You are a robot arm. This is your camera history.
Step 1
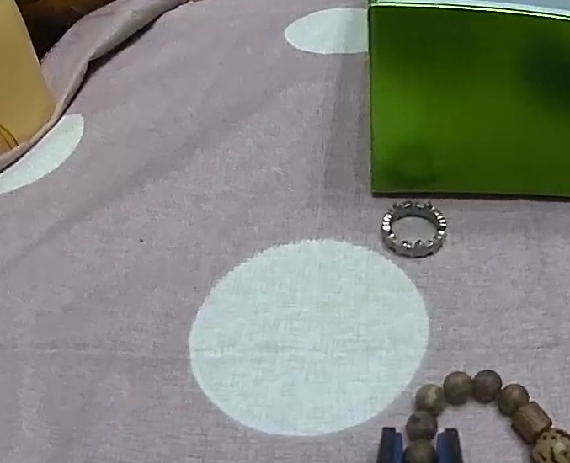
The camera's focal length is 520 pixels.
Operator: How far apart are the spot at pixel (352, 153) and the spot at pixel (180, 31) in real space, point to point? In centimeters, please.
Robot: Straight line: 18.6 cm.
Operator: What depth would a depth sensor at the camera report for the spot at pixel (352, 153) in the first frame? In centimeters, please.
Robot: Close to 20.5 cm.
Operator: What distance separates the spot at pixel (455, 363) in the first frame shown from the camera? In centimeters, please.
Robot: 13.5 cm from the camera.
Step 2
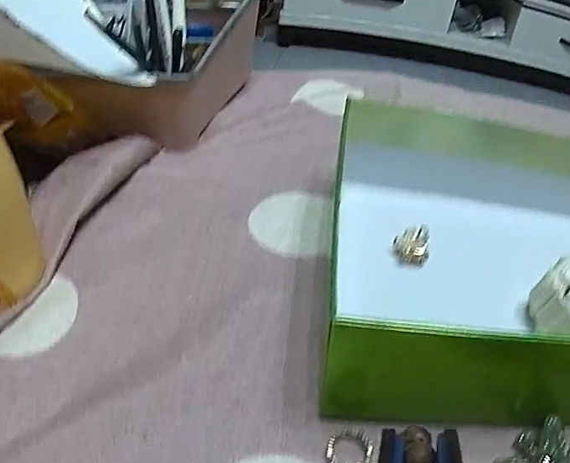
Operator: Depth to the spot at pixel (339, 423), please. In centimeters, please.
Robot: Somewhere near 23.8 cm.
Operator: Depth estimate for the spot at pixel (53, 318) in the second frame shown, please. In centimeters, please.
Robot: I'd say 28.3 cm.
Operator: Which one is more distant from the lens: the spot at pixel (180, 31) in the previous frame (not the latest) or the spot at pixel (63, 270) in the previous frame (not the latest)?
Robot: That would be the spot at pixel (180, 31) in the previous frame (not the latest).
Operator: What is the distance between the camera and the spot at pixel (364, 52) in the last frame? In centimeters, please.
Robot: 185.7 cm or so.
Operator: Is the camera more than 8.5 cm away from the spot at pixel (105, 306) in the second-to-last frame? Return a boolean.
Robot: true
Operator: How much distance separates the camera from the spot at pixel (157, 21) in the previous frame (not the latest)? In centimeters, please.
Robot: Estimated at 34.6 cm.
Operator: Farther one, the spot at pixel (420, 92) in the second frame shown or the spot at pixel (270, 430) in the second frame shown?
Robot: Probably the spot at pixel (420, 92) in the second frame shown.
